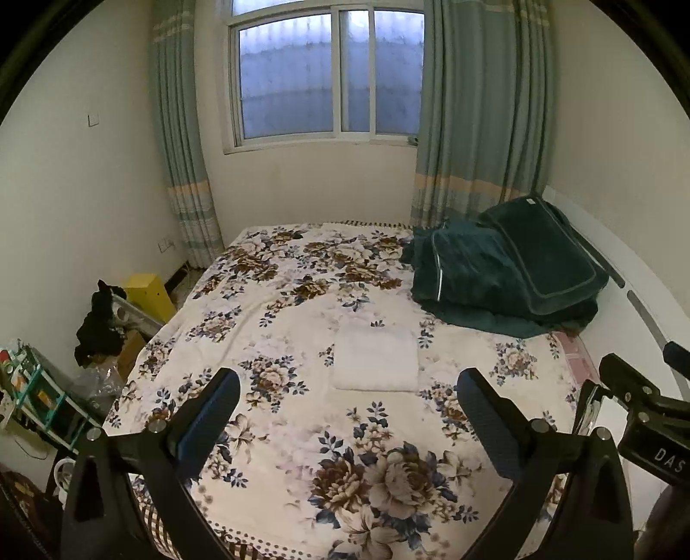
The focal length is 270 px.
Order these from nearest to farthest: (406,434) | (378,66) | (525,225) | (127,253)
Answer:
(406,434) < (525,225) < (378,66) < (127,253)

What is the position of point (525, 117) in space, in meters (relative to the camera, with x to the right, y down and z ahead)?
(0.997, -0.974, 0.978)

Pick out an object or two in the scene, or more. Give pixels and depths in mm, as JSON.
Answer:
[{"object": "bed", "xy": [302, 431], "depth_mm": 612}, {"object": "folded white cloth", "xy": [375, 359], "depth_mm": 772}]

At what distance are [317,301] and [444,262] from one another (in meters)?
0.49

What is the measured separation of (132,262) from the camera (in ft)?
4.62

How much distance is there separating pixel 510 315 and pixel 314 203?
1.33 m

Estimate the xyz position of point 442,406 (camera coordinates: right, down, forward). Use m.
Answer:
(0.272, 0.323, 0.665)

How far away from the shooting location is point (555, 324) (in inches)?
30.64

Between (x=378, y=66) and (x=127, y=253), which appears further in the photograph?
(x=127, y=253)

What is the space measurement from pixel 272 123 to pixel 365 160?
0.72 meters

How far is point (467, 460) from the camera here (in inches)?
20.71

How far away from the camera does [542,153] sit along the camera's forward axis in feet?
3.55

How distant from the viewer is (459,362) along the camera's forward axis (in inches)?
30.39

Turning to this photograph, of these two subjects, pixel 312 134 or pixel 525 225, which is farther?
pixel 312 134

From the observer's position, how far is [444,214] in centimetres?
150.4

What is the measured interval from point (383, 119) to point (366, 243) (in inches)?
32.79

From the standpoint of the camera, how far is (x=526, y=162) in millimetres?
1141

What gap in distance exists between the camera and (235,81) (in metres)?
1.27
